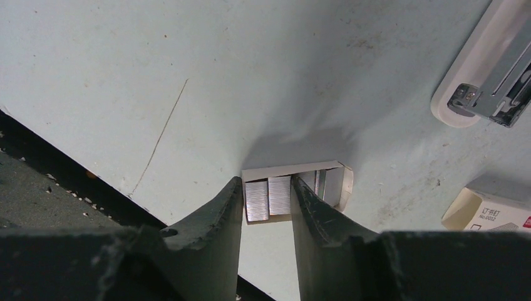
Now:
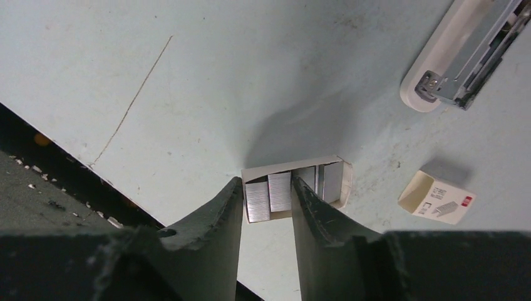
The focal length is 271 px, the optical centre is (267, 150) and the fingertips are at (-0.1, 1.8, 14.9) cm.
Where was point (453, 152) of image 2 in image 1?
[508, 166]
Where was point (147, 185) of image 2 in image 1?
[178, 211]
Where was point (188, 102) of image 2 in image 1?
[208, 136]
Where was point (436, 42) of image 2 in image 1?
[471, 51]
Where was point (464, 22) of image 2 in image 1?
[506, 24]
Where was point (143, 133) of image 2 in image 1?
[170, 166]
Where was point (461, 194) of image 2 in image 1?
[521, 214]
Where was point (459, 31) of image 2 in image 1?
[500, 34]
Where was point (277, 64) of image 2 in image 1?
[290, 93]
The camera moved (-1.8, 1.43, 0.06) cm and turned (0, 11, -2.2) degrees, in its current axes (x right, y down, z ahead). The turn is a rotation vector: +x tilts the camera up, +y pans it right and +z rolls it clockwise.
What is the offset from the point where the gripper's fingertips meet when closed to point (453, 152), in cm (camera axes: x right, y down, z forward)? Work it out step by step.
Same point in image 1: (508, 166)
Lens distortion: small
Corrected for the turn = (508, 166) rotated by (0, -11, 2.2) degrees = (427, 171)
Disparity in x = 427 - 453 = -26 px
Pixels from centre = 427 - 267 = 160 px
Depth = (focal length * move right - pixels from centre * move ahead) / disparity = (271 * (-1.8) - 160 * 0.06) / (-26) = (-487.8 - 9.6) / (-26) = -497.4 / (-26) = 19.1 cm
Right of the camera = (x - centre x) * depth / focal length = (453 - 267) * 19.1 / 271 = 13.1 cm
Down from the camera = (y - centre y) * depth / focal length = (152 - 150) * 19.1 / 271 = 0.1 cm
Offset = (right, down, depth) - fingertips = (13.1, 0.1, 19.1) - (-0.1, 1.8, 14.9) = (13.2, -1.7, 4.2) cm
Is that point where the fingertips would close? no
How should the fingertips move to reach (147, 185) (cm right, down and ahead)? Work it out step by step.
Same point in image 1: (178, 211)
Lens distortion: small
Corrected for the turn = (178, 211) rotated by (0, -11, 2.2) degrees = (113, 212)
Disparity in x = 113 - 147 = -34 px
Pixels from centre = 113 - 267 = -154 px
Depth = (focal length * move right - pixels from centre * move ahead) / disparity = (271 * (-1.8) - (-154) * 0.06) / (-34) = (-487.8 - (-9.24)) / (-34) = -478.56 / (-34) = 14.1 cm
Right of the camera = (x - centre x) * depth / focal length = (147 - 267) * 14.1 / 271 = -6.2 cm
Down from the camera = (y - centre y) * depth / focal length = (185 - 150) * 14.1 / 271 = 1.8 cm
Offset = (right, down, depth) - fingertips = (-6.2, 1.8, 14.1) - (-0.1, 1.8, 14.9) = (-6.1, 0.0, -0.8) cm
Is that point where the fingertips would close? no
